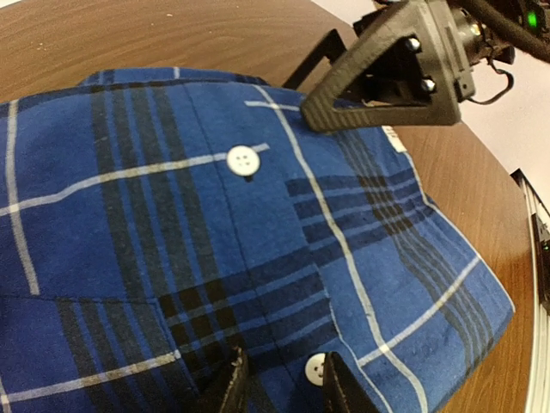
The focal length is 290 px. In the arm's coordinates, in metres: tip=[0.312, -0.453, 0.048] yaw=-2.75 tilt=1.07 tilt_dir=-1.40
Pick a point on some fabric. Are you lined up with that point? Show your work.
Fabric: at (149, 260)
Where the gripper would land, going straight down: (283, 365)
Offset right in the image ≈ -0.051 m
Offset up in the image ≈ 0.030 m
Image right, in the arm's axes = (cos(yaw), sin(yaw)) = (cos(-2.75), sin(-2.75)) = (-0.924, -0.382)
Image up, in the arm's axes = (-sin(yaw), cos(yaw)) = (0.382, -0.924)
Move = offset right × image right + offset up × image up = -0.051 × (-0.924, -0.382) + 0.030 × (0.382, -0.924) = (0.059, -0.008) m
Goal = tip + move = (0.312, -0.453) + (0.059, -0.008) = (0.371, -0.461) m
Length of the move = √(0.059² + (-0.008)²) = 0.060 m
Lined up (within 0.02 m)? 0.060 ≥ 0.02, so no
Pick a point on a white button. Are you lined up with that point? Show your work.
White button: at (243, 159)
Where the gripper would land, going straight down: (283, 365)
Offset right in the image ≈ -0.025 m
Offset up in the image ≈ 0.074 m
Image right, in the arm's axes = (cos(yaw), sin(yaw)) = (cos(-2.75), sin(-2.75)) = (-0.924, -0.382)
Image up, in the arm's axes = (-sin(yaw), cos(yaw)) = (0.382, -0.924)
Move = offset right × image right + offset up × image up = -0.025 × (-0.924, -0.382) + 0.074 × (0.382, -0.924) = (0.051, -0.059) m
Goal = tip + move = (0.312, -0.453) + (0.051, -0.059) = (0.363, -0.512) m
Length of the move = √(0.051² + (-0.059)²) = 0.078 m
Lined up (within 0.02 m)? 0.078 ≥ 0.02, so no
